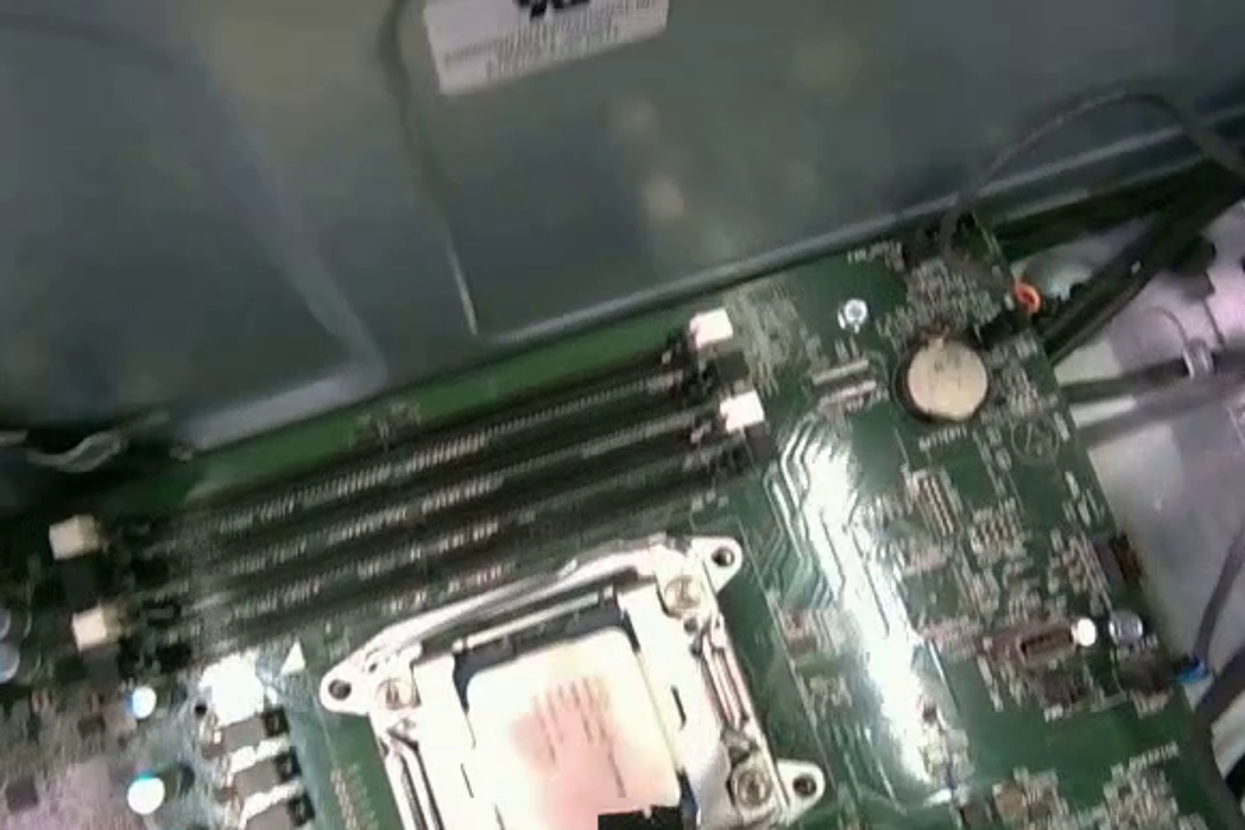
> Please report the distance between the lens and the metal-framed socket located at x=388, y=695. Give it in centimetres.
19.3 centimetres
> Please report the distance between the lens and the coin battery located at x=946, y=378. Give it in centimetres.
20.5 centimetres
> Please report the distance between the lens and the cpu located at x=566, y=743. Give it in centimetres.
18.9 centimetres
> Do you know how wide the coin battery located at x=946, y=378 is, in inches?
0.8 inches
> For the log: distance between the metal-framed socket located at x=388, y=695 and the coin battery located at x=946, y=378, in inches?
6.0 inches
